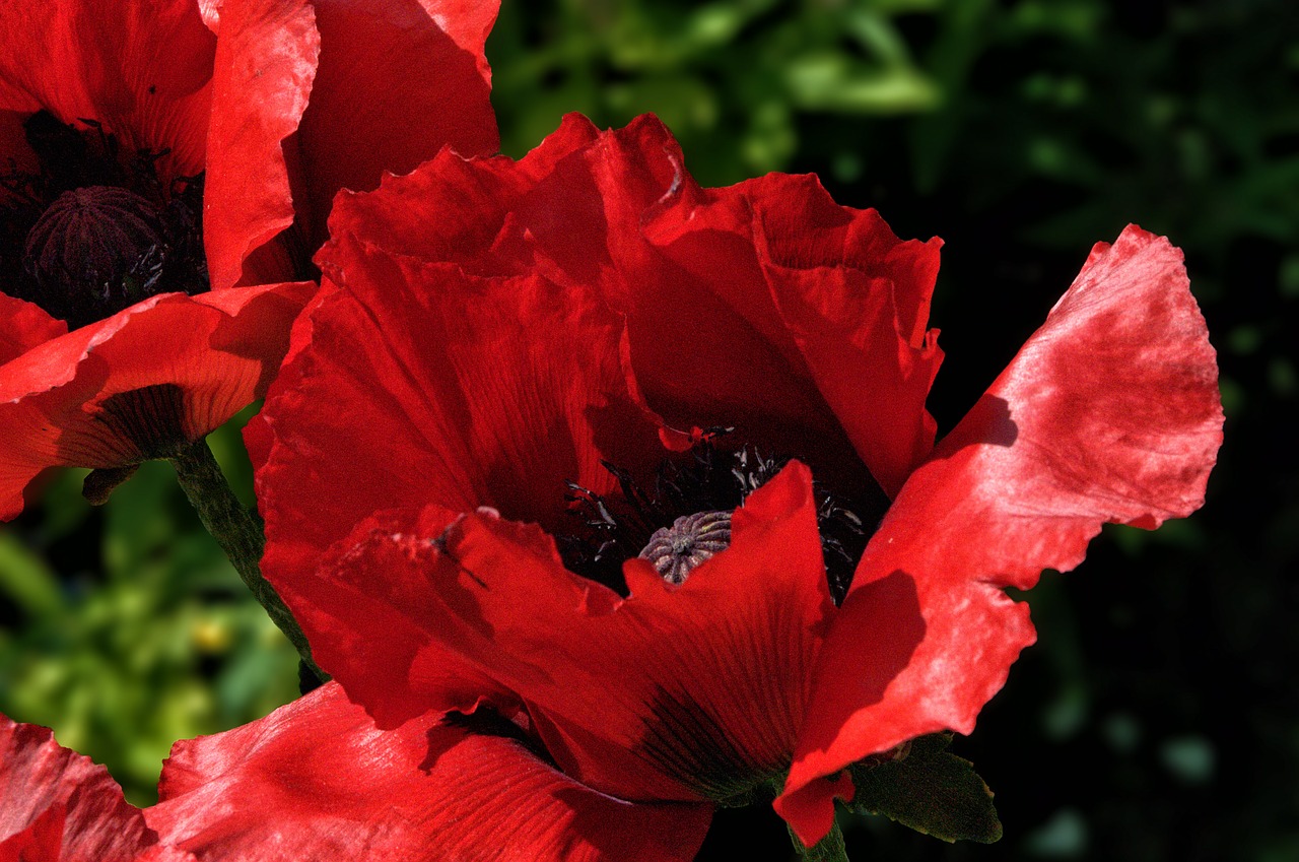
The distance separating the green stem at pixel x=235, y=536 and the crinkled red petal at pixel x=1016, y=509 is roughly 5.9in.
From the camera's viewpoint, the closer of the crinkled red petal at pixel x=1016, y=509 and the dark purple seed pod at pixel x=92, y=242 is the crinkled red petal.
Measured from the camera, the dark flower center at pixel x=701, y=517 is 15.2in away.
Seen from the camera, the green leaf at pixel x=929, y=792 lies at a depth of 14.6in.
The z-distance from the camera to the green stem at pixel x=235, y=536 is 17.1in.
